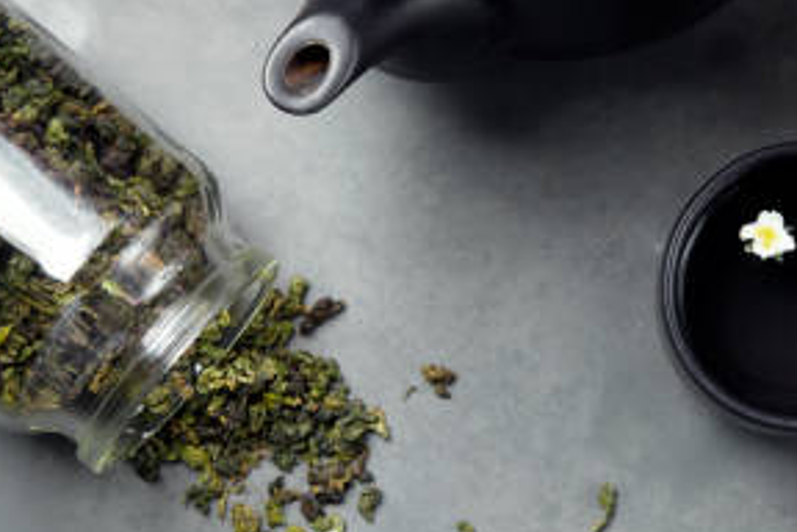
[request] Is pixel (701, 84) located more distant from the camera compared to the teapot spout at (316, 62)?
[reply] Yes.
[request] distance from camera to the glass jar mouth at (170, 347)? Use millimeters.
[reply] Approximately 618 millimetres.
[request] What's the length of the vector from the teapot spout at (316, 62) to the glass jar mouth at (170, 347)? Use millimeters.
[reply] Approximately 97 millimetres.
